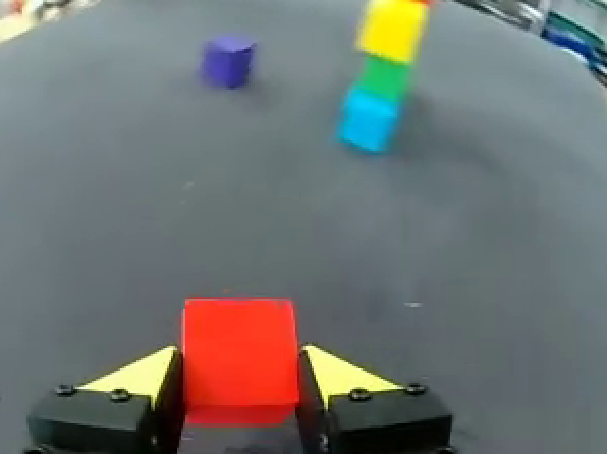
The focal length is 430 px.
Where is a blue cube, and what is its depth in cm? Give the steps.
Position in the image: (367, 129)
Edge pixels: (343, 113), (393, 130)
Size in pixels = sqrt((393 - 343)^2 + (130 - 113)^2) = 53 px
Physical size ≈ 3.4 cm
Depth = focal length * physical size / size in pixels = 430 * 3.4 / 53 = 27.6 cm
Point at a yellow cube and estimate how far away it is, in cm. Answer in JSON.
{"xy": [394, 19], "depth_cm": 23.1}
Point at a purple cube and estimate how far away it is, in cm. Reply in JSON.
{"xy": [227, 58], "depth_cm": 29.6}
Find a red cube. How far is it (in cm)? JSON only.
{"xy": [239, 343], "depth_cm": 10.7}
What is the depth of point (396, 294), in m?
0.19
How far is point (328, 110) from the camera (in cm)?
30.7
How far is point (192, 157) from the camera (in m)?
0.25
